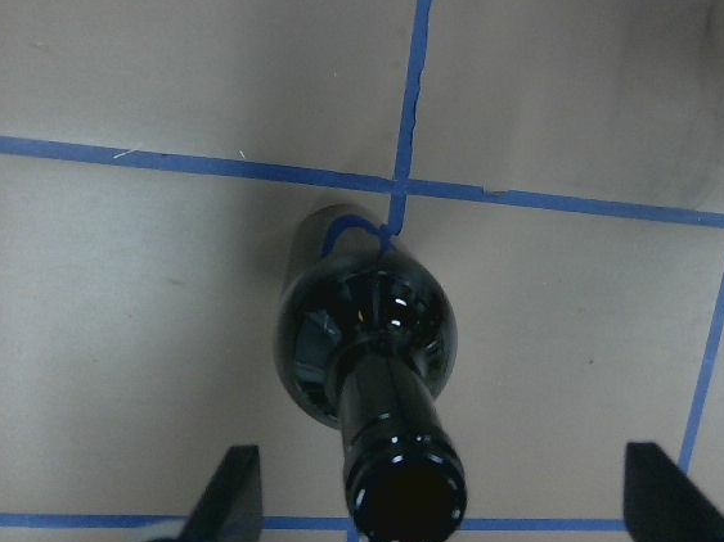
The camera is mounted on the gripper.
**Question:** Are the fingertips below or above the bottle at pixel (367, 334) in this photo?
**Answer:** In the photo, the fingertips are below the bottle at pixel (367, 334).

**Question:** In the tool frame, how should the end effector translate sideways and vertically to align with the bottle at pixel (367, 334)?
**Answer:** It's 2.1cm to the left and 2.3cm up.

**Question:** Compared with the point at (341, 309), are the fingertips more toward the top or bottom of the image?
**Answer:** The fingertips are closer to the bottom edge than the point at (341, 309).

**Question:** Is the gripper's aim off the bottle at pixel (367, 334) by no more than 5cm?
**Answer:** yes

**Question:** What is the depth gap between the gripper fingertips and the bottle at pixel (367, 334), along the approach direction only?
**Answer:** About 4.1cm along the axis.

